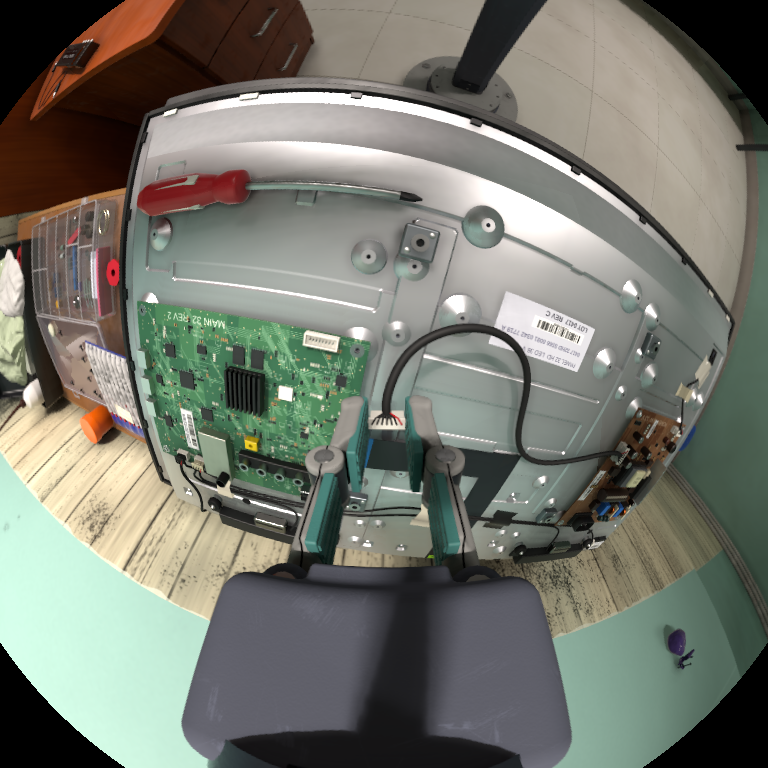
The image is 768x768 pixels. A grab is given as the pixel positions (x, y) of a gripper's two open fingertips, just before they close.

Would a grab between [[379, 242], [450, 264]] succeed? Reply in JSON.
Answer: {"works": true}

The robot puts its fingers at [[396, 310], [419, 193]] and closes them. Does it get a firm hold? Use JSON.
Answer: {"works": false, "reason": "blocked"}

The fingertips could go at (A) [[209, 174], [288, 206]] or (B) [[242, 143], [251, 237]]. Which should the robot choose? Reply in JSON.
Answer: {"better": "B", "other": "finger_hits_object"}

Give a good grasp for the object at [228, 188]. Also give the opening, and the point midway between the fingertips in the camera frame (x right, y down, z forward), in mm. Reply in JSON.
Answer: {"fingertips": [[254, 221], [265, 156]], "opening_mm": 42, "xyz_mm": [-73, -115, 124]}

